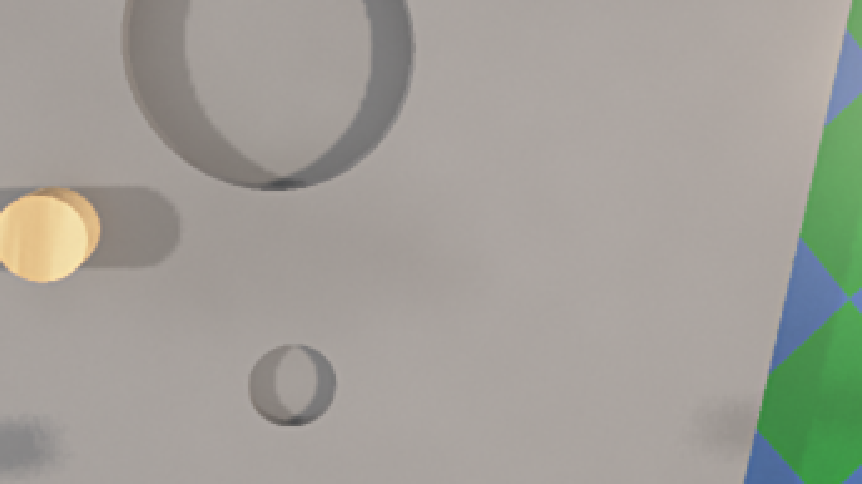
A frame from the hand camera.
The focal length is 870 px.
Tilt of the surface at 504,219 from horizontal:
0°
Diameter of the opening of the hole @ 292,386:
1.7 centimetres
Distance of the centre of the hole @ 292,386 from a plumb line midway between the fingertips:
1.3 centimetres
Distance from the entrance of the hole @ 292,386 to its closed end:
0.3 centimetres
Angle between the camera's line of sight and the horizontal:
75°
